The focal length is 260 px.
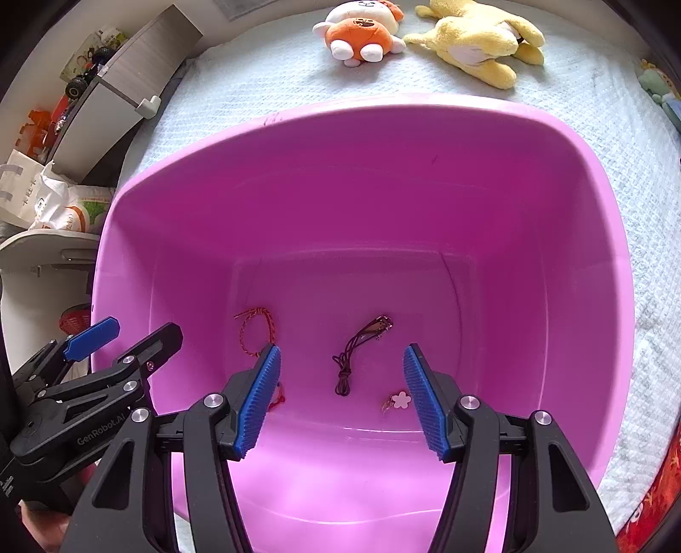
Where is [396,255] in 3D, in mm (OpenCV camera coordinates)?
(57, -37, 270)

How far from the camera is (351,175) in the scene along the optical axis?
153mm

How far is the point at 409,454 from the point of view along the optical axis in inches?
9.43

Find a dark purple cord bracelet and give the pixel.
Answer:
(344, 372)

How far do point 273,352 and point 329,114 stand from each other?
0.12m

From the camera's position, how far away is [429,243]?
0.25 meters

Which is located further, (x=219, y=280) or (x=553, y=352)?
(x=219, y=280)

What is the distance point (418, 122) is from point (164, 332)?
17.7cm

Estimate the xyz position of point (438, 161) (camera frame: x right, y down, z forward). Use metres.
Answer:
(0.054, -0.073, 0.128)

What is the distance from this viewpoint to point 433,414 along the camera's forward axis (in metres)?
0.08

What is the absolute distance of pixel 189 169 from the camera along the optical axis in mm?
142

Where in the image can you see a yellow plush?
(476, 41)

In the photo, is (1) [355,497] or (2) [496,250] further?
(1) [355,497]

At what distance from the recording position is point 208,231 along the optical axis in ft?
0.78

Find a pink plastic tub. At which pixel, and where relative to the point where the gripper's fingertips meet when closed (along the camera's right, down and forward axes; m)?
[127,204], offset (-0.187, -0.111, 0.032)

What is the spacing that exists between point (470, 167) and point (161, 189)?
21.7 cm

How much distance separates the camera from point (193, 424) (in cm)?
6.2

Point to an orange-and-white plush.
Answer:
(362, 33)

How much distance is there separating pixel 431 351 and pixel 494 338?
6.6 centimetres

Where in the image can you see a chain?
[400, 401]

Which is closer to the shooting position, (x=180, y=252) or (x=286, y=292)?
(x=180, y=252)

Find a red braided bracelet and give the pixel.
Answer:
(255, 332)

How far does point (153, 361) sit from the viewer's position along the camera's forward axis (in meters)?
0.11
